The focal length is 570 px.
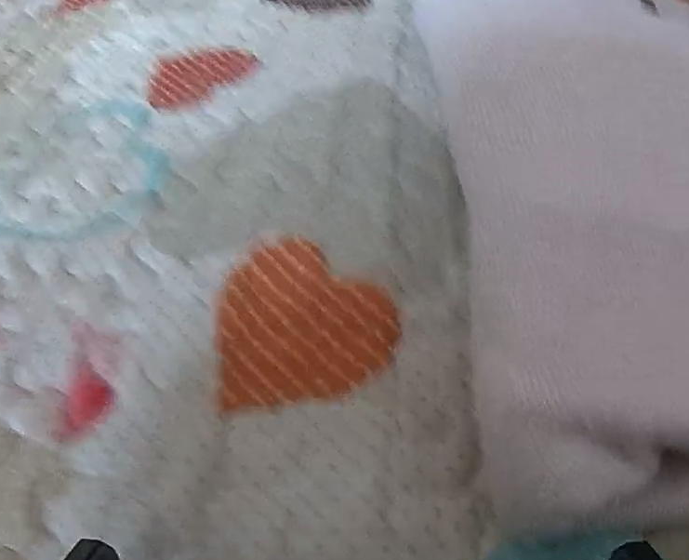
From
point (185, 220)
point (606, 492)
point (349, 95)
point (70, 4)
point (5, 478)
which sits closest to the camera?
point (606, 492)

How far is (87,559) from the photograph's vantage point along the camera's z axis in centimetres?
9.1

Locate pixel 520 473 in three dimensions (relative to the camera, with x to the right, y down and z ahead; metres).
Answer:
(0.033, 0.036, 0.100)

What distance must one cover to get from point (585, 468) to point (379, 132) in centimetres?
16.3

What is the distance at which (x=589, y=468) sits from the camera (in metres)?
0.095

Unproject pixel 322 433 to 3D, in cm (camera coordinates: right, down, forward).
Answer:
(-0.6, 3.8, 13.7)

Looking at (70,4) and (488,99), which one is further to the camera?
(70,4)

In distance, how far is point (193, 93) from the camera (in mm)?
255

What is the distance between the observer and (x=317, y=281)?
0.561ft

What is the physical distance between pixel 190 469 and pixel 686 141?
16.6cm

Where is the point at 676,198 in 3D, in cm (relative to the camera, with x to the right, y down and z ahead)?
(8.6, -2.4, 13.0)

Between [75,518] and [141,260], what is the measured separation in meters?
0.088

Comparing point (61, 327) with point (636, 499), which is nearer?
point (636, 499)

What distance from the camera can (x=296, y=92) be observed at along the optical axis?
0.249m

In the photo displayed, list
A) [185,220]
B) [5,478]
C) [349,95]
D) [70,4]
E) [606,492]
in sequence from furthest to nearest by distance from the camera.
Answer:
[70,4] > [349,95] > [185,220] > [5,478] > [606,492]

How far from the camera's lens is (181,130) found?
0.233 m

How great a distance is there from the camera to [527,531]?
10.6 cm

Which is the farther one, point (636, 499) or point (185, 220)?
point (185, 220)

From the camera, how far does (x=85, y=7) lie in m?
0.330

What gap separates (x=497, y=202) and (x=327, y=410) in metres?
0.067

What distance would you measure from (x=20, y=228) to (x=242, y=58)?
0.141 m

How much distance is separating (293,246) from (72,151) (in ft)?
0.401

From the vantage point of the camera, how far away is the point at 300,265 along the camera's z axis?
0.576 feet
